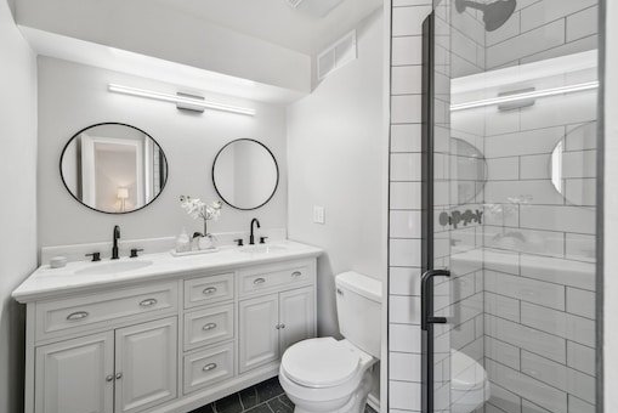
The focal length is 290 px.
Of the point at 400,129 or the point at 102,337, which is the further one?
the point at 102,337

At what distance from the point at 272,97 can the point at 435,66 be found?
5.12 feet

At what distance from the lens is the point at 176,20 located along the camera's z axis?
5.43 ft

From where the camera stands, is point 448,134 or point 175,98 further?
point 175,98

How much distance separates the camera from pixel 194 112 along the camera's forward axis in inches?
83.7

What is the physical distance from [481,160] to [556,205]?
25 centimetres

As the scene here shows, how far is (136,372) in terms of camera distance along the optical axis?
58.8 inches

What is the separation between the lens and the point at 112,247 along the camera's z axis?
1.83 m

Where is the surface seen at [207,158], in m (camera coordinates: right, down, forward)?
(-0.81, -0.38, 2.21)

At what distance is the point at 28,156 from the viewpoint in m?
1.42

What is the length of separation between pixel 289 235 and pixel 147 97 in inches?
60.6

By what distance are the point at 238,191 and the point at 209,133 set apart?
1.70 feet

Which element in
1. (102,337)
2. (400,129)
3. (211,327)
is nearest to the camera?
(400,129)

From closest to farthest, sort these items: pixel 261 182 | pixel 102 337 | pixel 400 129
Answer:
pixel 400 129, pixel 102 337, pixel 261 182

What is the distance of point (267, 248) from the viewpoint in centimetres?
227

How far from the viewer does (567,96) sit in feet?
1.86

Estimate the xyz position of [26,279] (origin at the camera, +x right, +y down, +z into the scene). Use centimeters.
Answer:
(-142, 36, 138)

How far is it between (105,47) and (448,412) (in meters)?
2.26

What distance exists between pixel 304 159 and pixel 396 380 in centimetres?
165

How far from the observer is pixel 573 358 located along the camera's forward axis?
57 centimetres

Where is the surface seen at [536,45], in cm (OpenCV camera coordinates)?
(49, -35, 65)

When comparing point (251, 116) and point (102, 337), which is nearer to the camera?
point (102, 337)

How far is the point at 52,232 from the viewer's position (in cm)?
165
